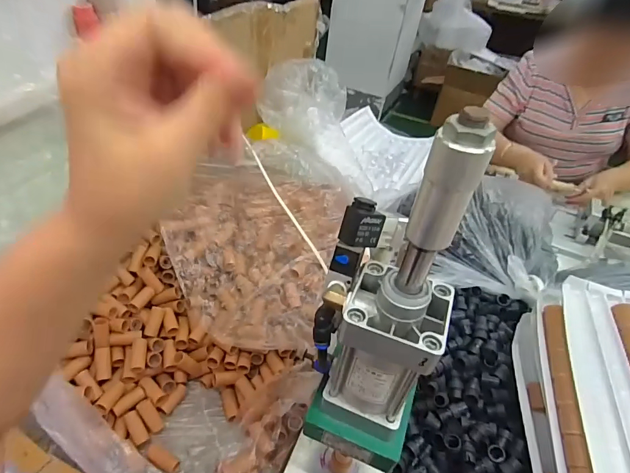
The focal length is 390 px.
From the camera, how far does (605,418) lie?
0.450 metres

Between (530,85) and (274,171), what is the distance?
2.871 ft

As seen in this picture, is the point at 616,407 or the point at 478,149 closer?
the point at 478,149

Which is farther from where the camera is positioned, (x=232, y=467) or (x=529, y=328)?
(x=529, y=328)

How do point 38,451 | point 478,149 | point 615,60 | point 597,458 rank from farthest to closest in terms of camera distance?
point 615,60 → point 38,451 → point 597,458 → point 478,149

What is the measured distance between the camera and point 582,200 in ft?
3.444

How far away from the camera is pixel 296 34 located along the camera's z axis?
45.64 inches

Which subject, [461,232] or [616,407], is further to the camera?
[461,232]

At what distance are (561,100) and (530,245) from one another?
2.152 feet

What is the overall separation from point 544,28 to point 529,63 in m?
0.088

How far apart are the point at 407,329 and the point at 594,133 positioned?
116.2 cm

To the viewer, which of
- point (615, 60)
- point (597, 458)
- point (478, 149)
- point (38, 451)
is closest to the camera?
point (478, 149)

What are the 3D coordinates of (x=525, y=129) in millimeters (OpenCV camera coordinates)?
(619, -310, 1212)

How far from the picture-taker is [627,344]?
0.513 meters

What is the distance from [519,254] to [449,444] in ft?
1.177

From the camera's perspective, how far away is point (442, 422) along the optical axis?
1.748ft

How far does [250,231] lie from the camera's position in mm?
695

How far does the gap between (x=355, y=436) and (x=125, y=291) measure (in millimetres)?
443

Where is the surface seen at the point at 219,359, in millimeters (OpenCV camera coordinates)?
(-150, 193, 584)

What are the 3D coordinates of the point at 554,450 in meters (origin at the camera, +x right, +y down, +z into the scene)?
(0.289, 0.262, 0.468)

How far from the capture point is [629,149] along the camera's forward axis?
3.802 ft

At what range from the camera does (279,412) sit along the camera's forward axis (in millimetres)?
535

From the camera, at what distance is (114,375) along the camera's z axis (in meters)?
0.553
